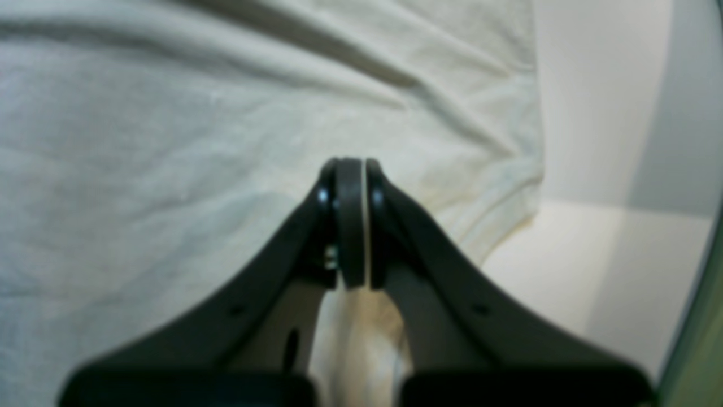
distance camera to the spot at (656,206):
22.4 centimetres
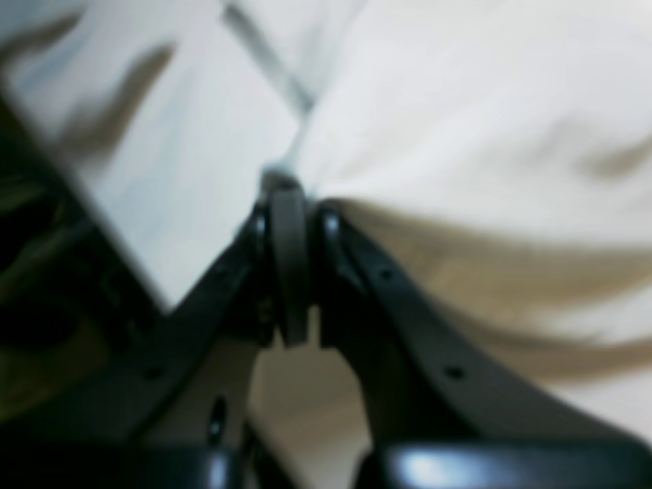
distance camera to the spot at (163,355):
6.0 centimetres
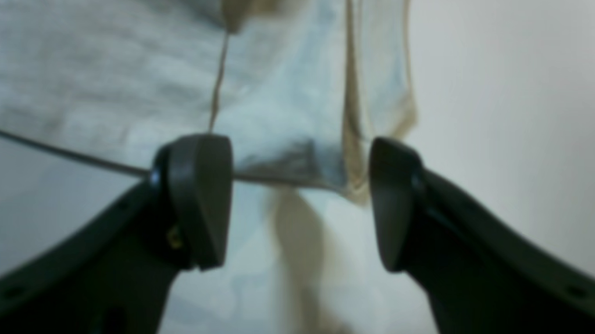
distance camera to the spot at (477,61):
14.0 centimetres
